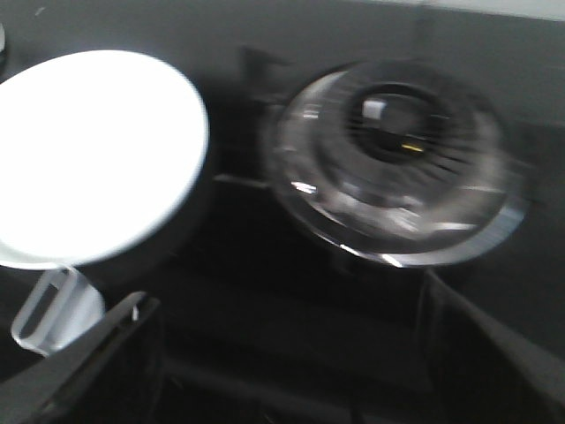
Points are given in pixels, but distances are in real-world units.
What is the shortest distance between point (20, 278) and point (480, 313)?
0.282 metres

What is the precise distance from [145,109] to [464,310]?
0.999ft

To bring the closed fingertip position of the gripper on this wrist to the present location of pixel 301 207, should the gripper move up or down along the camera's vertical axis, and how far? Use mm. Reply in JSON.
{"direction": "up", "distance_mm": 28}

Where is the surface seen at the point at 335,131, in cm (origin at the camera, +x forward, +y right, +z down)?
(29.0, 3.7, -4.7)

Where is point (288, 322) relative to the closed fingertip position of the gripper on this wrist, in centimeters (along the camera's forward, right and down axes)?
(14.3, 0.2, 4.0)

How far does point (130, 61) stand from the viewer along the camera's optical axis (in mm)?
351

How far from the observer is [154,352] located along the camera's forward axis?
0.109 m

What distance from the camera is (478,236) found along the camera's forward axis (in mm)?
270

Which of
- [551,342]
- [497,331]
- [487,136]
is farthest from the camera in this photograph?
[487,136]

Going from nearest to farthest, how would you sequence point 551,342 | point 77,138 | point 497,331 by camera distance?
point 497,331, point 551,342, point 77,138

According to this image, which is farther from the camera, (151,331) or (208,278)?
(208,278)

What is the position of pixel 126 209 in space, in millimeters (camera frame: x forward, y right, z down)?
(297, -104, 5)

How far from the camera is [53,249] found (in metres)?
0.283

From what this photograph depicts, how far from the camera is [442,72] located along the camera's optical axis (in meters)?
0.314

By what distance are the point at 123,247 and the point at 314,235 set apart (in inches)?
4.86

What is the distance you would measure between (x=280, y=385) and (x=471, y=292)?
0.126 meters

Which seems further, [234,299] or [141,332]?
[234,299]

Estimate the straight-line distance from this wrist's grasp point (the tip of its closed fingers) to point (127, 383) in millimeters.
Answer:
43

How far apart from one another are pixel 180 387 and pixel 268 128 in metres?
0.190

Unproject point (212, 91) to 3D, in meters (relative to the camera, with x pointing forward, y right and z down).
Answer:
(0.364, -0.056, -0.092)

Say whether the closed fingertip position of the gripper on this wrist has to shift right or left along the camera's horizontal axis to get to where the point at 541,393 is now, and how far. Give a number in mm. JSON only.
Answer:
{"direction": "right", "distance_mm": 37}

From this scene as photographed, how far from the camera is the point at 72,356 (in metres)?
0.082

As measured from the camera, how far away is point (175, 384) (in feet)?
0.805

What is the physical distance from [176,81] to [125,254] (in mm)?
139

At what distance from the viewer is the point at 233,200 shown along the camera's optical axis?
305mm

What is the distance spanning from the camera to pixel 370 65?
12.71 inches

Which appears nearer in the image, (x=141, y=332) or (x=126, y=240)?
(x=141, y=332)
